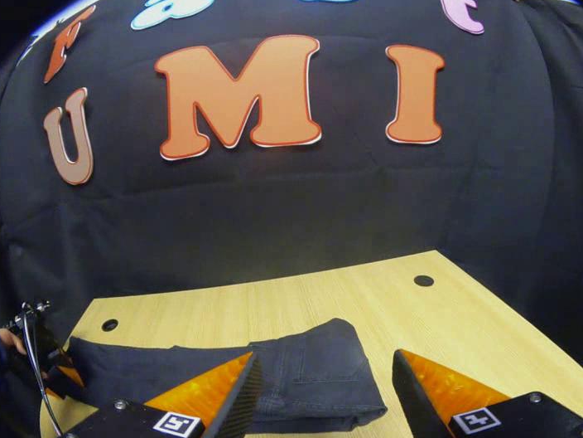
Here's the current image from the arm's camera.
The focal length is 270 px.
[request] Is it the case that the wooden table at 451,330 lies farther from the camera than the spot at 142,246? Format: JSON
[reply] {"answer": false}
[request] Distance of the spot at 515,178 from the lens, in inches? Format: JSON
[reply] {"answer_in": 23.6}
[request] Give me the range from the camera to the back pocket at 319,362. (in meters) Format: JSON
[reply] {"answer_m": 0.357}
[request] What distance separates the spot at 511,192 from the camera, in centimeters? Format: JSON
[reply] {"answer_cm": 61.1}
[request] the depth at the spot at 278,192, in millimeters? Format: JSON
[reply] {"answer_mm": 590}
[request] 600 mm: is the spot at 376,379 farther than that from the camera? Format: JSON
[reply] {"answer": false}
